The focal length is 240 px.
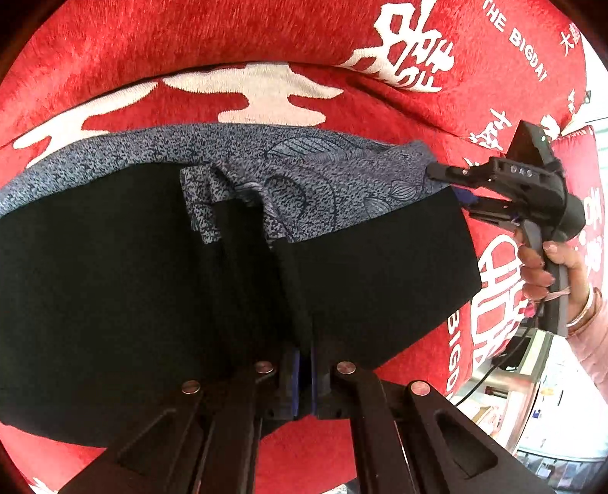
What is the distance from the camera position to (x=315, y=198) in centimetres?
15.0

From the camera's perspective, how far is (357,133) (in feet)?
0.719

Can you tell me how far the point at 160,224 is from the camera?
0.428 ft

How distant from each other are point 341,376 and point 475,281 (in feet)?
0.697

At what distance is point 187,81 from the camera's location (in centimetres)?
14.9

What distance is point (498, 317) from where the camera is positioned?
1.035 feet

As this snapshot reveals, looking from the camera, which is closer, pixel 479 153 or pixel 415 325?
pixel 415 325

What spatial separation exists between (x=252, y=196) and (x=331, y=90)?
0.563ft

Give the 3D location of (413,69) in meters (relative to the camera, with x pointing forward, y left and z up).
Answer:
(0.196, -0.126, 0.210)

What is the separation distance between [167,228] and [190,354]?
7.9cm

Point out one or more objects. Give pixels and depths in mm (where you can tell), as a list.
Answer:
- pants [381, 266]: 168 mm
- red cushion [589, 212]

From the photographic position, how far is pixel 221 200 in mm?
134

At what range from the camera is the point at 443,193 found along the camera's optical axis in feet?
0.690

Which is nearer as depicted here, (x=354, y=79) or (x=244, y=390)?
(x=244, y=390)

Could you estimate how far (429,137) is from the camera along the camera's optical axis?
0.295 metres

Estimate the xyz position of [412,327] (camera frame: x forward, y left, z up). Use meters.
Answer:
(0.165, -0.086, -0.063)

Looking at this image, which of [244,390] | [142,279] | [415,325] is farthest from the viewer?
[415,325]

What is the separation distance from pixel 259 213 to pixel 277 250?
0.029 metres
